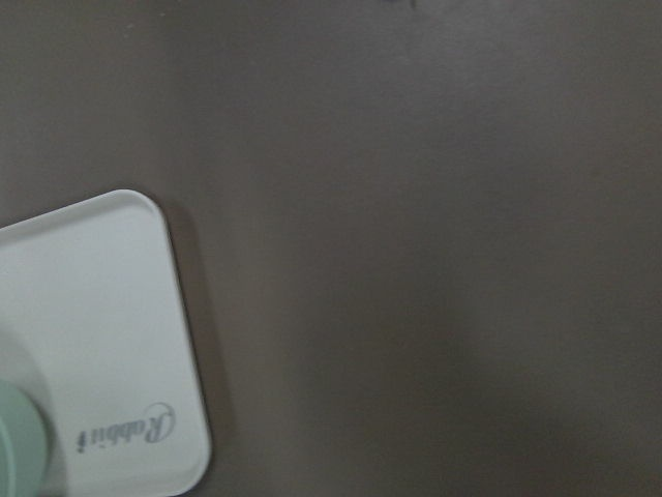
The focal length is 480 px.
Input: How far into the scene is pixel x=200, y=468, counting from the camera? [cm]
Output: 33 centimeters
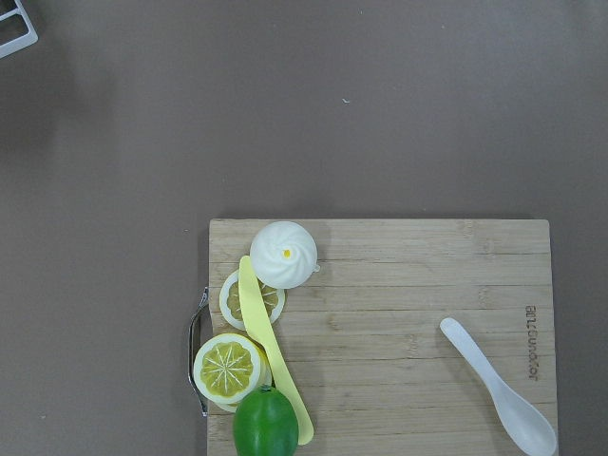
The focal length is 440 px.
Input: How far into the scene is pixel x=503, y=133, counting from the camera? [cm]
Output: 46 centimeters
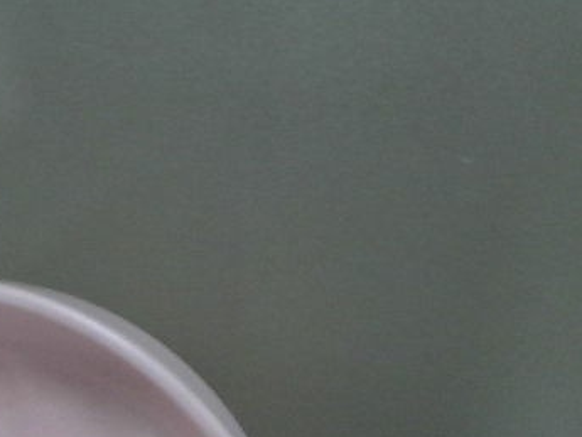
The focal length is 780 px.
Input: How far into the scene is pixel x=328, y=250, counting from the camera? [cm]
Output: 19 centimeters
